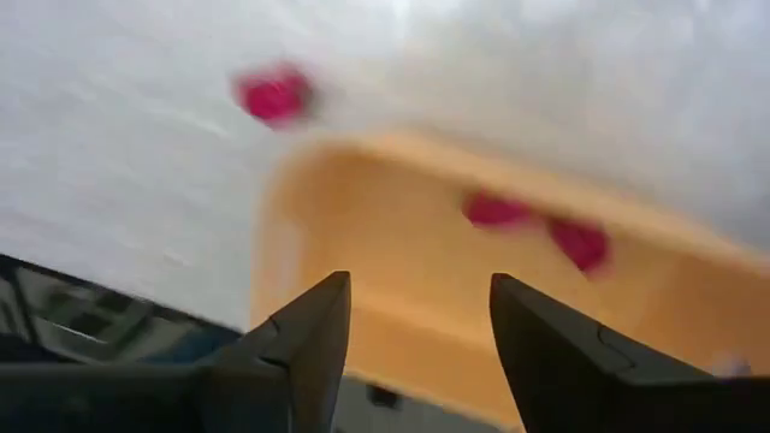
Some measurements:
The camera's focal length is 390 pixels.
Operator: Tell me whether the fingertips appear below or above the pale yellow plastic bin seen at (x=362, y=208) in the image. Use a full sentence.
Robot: The fingertips appear below the pale yellow plastic bin seen at (x=362, y=208) in the image.
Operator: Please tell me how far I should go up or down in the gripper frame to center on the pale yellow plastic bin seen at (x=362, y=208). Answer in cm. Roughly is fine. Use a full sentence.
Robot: The up/down move of the end effector in its own frame that lines it up with the pale yellow plastic bin seen at (x=362, y=208) is 2 cm down.
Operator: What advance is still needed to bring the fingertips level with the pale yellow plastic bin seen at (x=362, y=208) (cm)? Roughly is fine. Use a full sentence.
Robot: The approach-axis offset between the TCP and the pale yellow plastic bin is 12 cm.
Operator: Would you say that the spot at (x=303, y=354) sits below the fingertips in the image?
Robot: Yes.
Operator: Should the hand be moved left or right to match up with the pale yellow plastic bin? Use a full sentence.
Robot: For alignment with the pale yellow plastic bin, the direction of travel is left.
